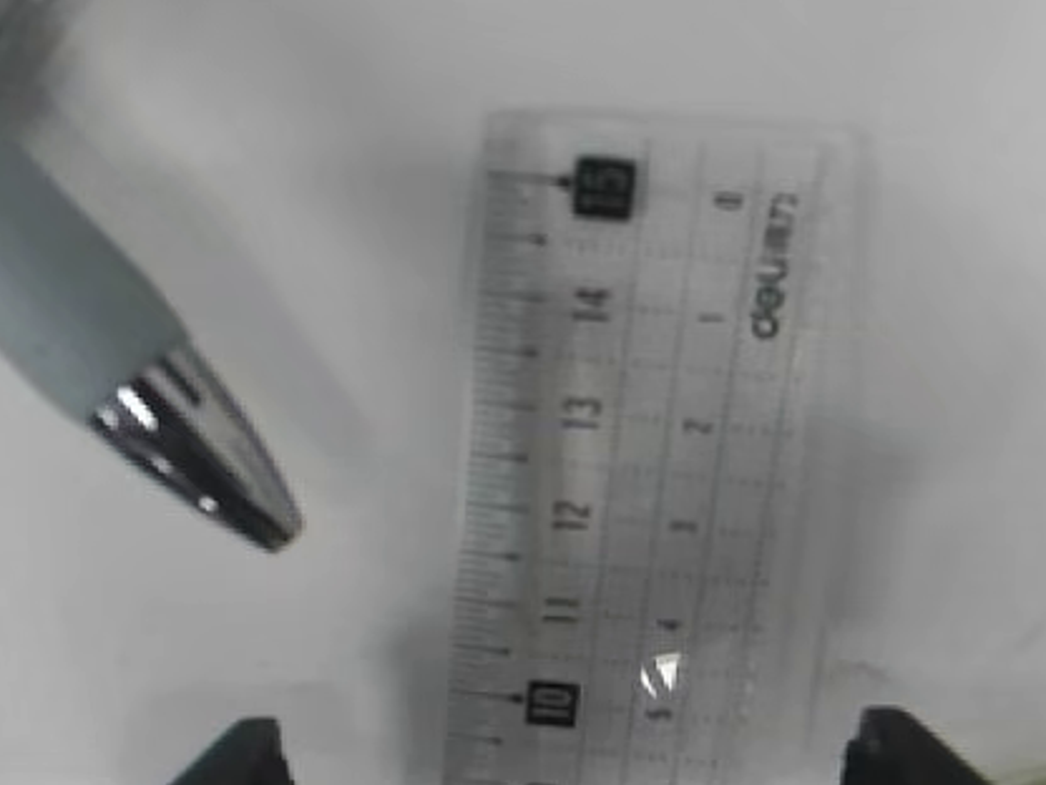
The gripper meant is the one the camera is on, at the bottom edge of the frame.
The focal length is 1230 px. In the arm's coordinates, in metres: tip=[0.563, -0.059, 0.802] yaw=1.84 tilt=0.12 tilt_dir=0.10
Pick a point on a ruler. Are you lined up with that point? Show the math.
Ruler: at (632, 617)
Where the gripper would land: (560, 703)
Error right in the picture ≈ 0.007 m
Error up in the picture ≈ 0.010 m
Picture right, in the arm's axes = (cos(yaw), sin(yaw)) = (cos(1.84), sin(1.84)) = (-0.266, 0.964)
Picture up, in the arm's axes = (-sin(yaw), cos(yaw)) = (-0.964, -0.266)
Move = error right × picture right + error up × picture up = 0.007 × (-0.266, 0.964) + 0.010 × (-0.964, -0.266) = (-0.012, 0.004) m
New position = tip + move = (0.563, -0.059) + (-0.012, 0.004) = (0.551, -0.055) m
Distance to move = √((-0.012)² + 0.004²) = 0.013 m
Lined up (within 0.02 m)? 0.013 < 0.02, so yes
